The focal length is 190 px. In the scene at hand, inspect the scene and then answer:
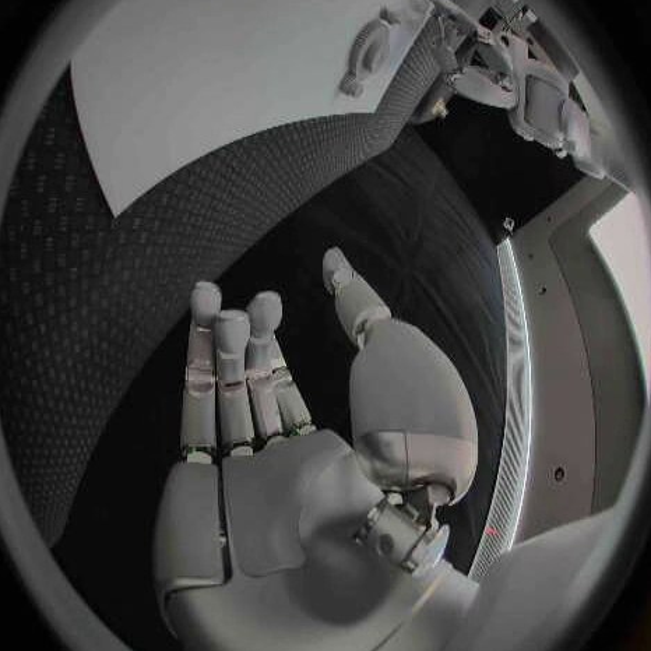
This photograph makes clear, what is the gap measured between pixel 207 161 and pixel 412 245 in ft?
3.47

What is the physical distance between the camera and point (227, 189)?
140mm

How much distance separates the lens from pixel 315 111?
15.0 cm

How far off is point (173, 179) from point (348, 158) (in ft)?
1.19

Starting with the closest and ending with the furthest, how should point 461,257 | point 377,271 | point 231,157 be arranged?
1. point 231,157
2. point 377,271
3. point 461,257

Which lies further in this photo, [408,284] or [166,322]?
[408,284]

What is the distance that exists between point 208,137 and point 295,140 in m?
0.12

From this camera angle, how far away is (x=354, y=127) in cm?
25.8

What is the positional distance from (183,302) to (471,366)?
1293 mm

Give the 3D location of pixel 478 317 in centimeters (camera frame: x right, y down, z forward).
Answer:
(110.2, -4.2, 110.4)

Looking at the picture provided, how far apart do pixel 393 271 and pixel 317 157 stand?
0.67 m

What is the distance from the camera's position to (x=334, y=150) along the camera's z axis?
266 mm

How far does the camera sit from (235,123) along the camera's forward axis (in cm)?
9.3

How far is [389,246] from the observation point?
860 millimetres

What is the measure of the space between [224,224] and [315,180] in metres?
0.19

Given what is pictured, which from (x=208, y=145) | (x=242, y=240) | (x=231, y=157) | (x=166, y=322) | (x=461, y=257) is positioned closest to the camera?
(x=208, y=145)

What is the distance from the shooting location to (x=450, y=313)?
940 mm

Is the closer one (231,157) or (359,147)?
(231,157)

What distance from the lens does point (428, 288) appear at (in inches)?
35.53

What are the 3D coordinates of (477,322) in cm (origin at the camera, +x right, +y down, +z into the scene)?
(106.4, -1.7, 108.0)

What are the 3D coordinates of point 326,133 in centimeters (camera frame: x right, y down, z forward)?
(0.3, -21.1, 20.8)

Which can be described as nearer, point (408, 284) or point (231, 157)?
point (231, 157)

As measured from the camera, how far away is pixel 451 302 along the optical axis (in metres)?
0.97
